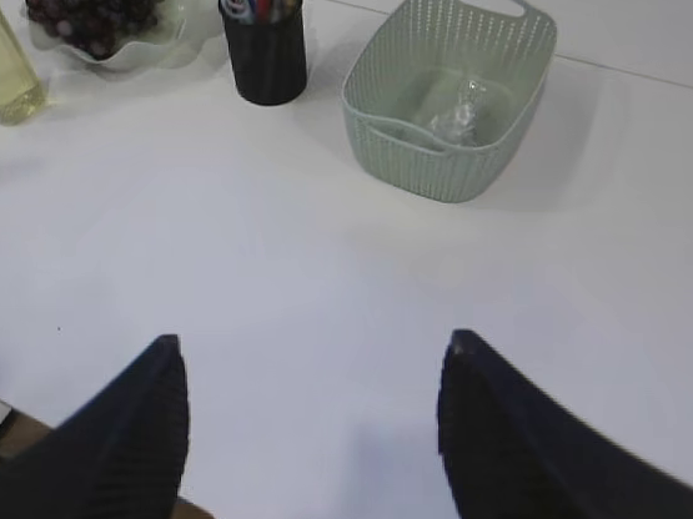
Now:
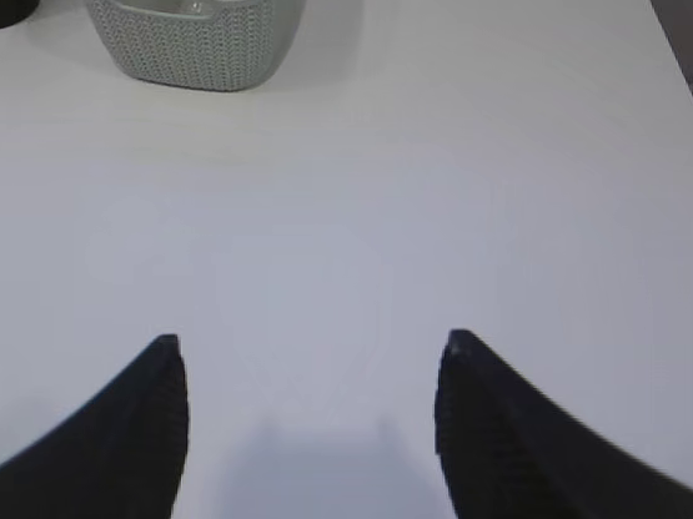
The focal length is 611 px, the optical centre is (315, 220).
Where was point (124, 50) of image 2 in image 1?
[365, 155]
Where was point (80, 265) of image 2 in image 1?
[297, 333]
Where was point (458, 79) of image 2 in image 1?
[667, 234]
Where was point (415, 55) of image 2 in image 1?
[628, 199]
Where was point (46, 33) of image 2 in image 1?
[307, 116]
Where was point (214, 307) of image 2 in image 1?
[391, 401]
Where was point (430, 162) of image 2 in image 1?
[614, 317]
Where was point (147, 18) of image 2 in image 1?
[391, 143]
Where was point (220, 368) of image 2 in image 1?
[385, 457]
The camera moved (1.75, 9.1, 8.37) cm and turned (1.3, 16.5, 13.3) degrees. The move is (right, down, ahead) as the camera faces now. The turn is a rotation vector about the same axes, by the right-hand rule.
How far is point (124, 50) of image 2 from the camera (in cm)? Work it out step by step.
Match in image 1: (365, 155)
Lens distortion: small
Without the rotation = (365, 155) rotated by (-1.3, -16.5, -13.3) degrees = (174, 179)
Shift in y = 179 - 50 = 129 px
Pixels from centre = 179 - 220 = -41 px
Depth = (focal length × move down - pixels from centre × move ahead) / shift = (611 × 9.1 - (-41) × 8.37) / 129 = (5560.1 - (-343.17)) / 129 = 5903.27 / 129 = 45.8 cm
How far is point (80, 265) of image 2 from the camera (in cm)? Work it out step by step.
Match in image 1: (297, 333)
Lens distortion: small
Without the rotation = (297, 333) rotated by (-1.3, -16.5, -13.3) degrees = (146, 375)
Shift in y = 375 - 265 = 110 px
Pixels from centre = 375 - 220 = 155 px
Depth = (focal length × move down - pixels from centre × move ahead) / shift = (611 × 9.1 - 155 × 8.37) / 110 = (5560.1 - 1297.35) / 110 = 4262.75 / 110 = 38.8 cm
